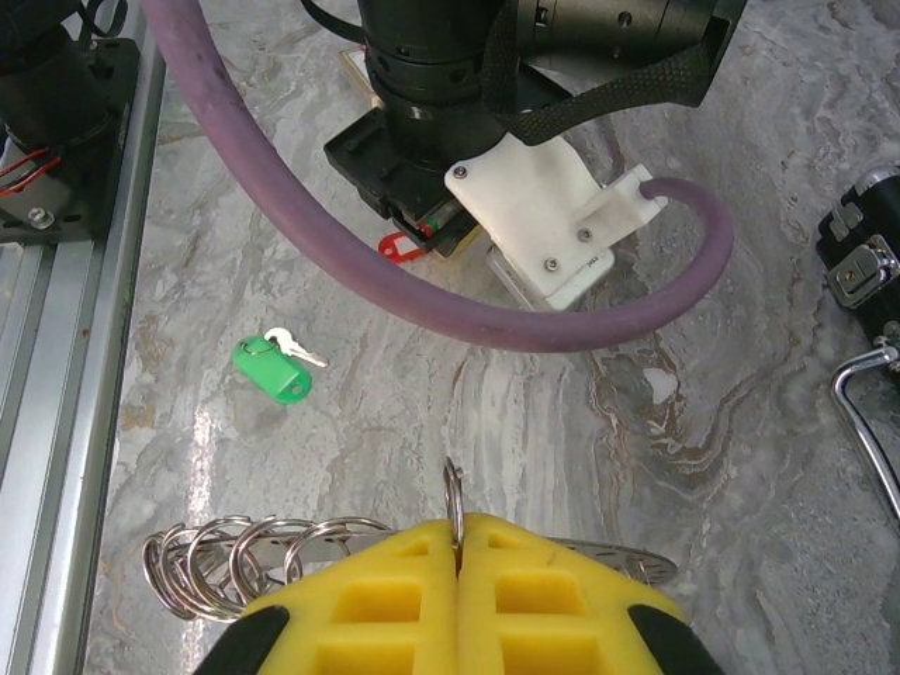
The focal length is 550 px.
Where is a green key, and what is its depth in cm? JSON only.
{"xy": [279, 376], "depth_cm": 29.4}
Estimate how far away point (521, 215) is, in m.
0.23
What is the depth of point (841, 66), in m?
0.46
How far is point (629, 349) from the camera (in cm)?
31.6
